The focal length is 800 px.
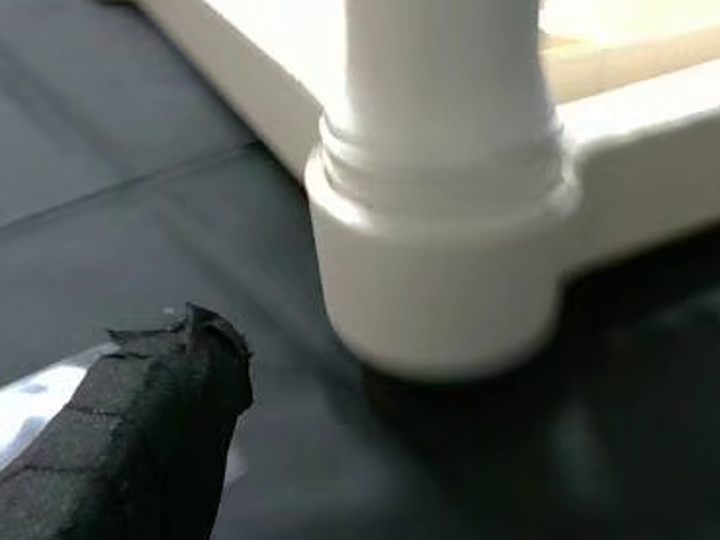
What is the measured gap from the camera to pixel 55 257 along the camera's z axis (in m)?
0.223

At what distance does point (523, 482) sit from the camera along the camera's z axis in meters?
0.154

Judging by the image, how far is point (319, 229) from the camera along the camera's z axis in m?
0.148

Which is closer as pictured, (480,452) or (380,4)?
(380,4)

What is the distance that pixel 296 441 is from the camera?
165 mm

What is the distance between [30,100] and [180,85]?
5.4cm

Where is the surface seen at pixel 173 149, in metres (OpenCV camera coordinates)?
(-0.061, -0.039, 0.268)

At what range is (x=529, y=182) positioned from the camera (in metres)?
0.135

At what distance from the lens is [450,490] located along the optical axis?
154 mm

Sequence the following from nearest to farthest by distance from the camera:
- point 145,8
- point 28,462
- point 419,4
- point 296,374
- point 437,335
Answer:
point 28,462
point 419,4
point 437,335
point 296,374
point 145,8

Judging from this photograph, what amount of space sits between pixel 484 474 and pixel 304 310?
2.51 inches

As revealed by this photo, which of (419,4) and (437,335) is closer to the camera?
(419,4)

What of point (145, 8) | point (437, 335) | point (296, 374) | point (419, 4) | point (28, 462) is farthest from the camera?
point (145, 8)

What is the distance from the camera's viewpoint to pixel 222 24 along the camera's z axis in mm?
242

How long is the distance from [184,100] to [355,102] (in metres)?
0.177

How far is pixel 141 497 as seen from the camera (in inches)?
2.89

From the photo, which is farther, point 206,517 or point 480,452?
point 480,452

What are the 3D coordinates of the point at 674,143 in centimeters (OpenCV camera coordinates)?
(6.4, -2.6, 15.8)

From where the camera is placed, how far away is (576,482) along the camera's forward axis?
0.500 feet

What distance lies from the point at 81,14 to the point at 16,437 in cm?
26.5

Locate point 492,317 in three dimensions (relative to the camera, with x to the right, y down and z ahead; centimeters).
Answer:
(2.4, 0.9, 14.5)
